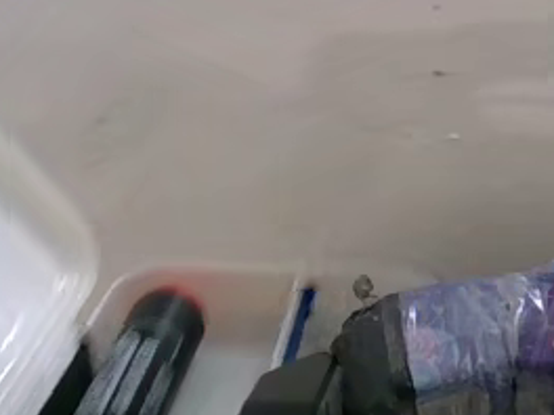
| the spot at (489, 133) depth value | 12.7 in |
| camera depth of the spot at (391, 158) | 12.2 in |
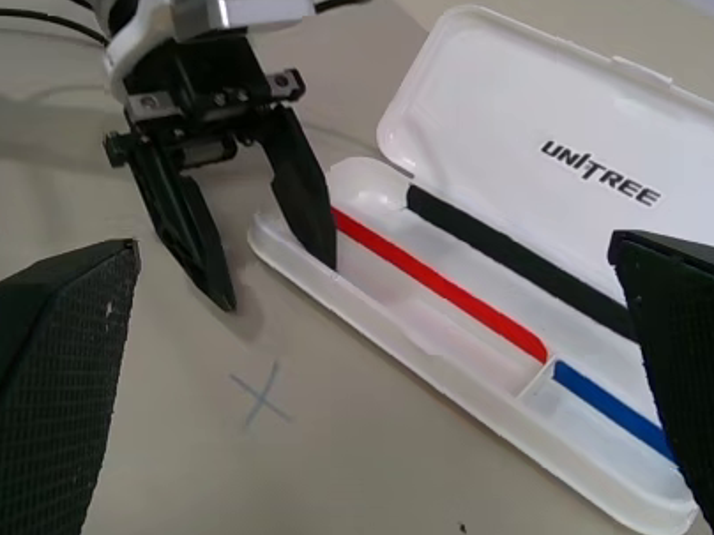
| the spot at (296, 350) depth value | 10.4 in |
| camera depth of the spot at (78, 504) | 3.0 in |
